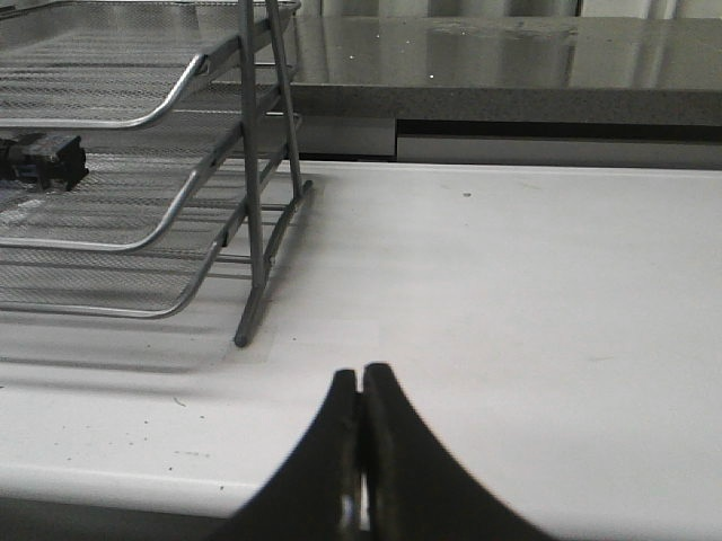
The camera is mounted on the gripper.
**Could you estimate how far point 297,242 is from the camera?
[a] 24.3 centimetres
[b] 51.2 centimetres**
b

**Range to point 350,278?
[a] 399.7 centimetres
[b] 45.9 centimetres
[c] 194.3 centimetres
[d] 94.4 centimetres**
b

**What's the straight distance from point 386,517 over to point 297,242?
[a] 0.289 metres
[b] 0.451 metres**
b

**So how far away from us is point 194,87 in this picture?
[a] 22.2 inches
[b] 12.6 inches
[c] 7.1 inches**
b

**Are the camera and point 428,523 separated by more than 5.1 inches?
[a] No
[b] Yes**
a

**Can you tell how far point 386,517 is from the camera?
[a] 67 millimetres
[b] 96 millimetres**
a

